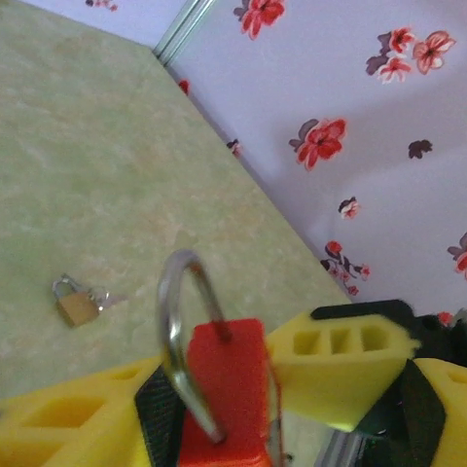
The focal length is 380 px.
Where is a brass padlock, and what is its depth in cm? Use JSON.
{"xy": [78, 308], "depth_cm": 30.3}
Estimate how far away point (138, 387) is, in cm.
7.0
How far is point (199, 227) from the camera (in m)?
0.510
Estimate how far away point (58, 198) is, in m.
0.368
